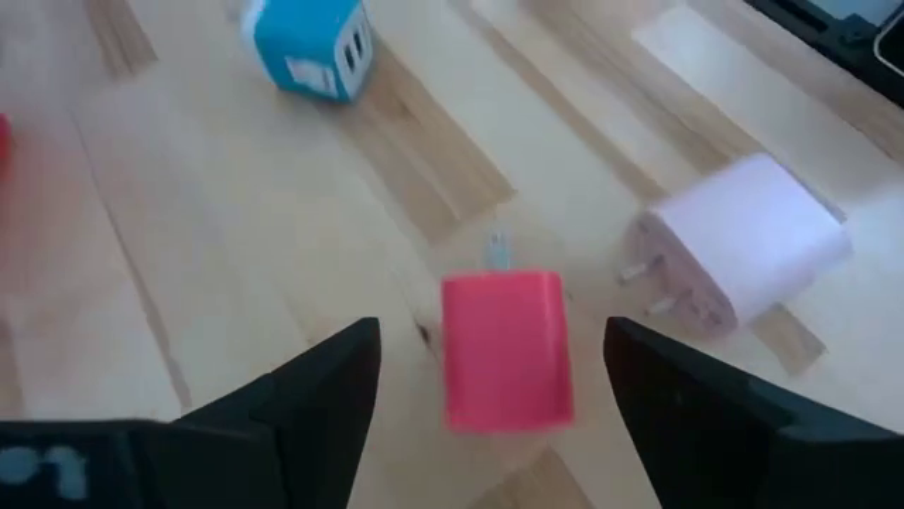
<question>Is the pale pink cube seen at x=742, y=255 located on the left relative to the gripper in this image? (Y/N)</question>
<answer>N.</answer>
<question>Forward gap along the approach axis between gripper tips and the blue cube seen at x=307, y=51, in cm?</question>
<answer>8.8 centimetres.</answer>
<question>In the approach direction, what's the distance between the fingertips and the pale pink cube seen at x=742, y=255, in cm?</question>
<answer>2.2 centimetres.</answer>
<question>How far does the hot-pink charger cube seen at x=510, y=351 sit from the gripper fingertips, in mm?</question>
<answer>4 millimetres.</answer>
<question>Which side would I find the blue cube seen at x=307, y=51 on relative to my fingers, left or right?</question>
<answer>Left.</answer>
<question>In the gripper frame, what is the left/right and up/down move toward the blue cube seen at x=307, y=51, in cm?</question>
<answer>Left 6.5 centimetres, then up 7.0 centimetres.</answer>
